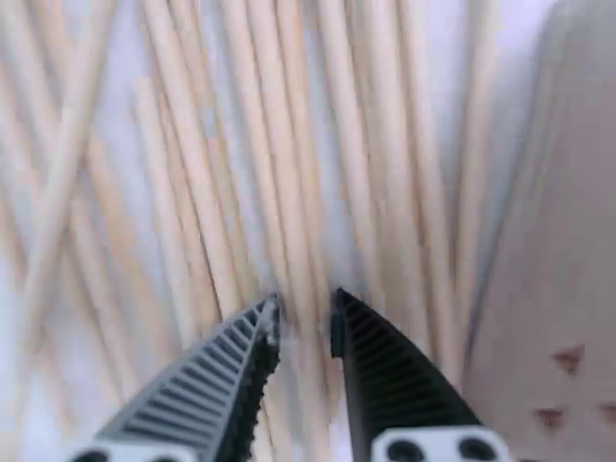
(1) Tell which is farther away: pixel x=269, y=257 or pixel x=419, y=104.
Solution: pixel x=269, y=257
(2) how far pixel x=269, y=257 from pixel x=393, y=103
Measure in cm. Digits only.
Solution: 6.2
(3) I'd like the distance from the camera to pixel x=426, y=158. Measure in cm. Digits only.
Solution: 12.8
